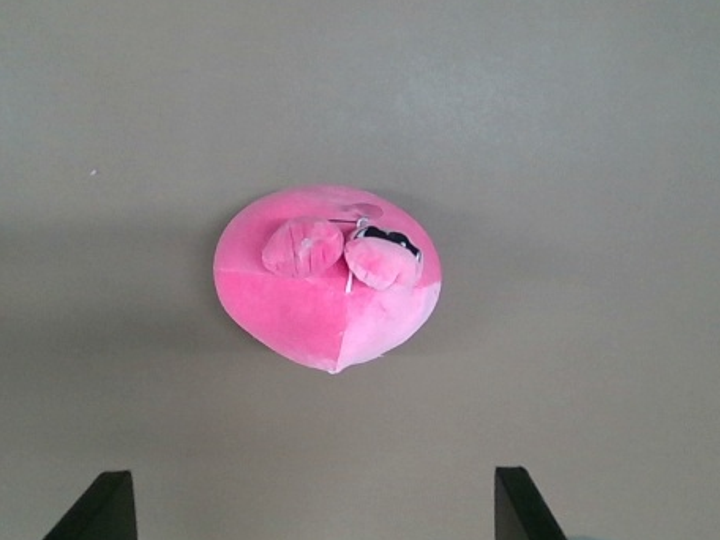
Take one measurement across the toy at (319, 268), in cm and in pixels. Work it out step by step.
Actual size ≈ 17.3 cm
Opposite edges: (235, 215), (418, 331)
Apparent size = sqrt((418 - 235)^2 + (331 - 215)^2) = 217 px
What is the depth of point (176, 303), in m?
0.588
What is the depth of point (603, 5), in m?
0.546
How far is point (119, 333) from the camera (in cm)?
59.2
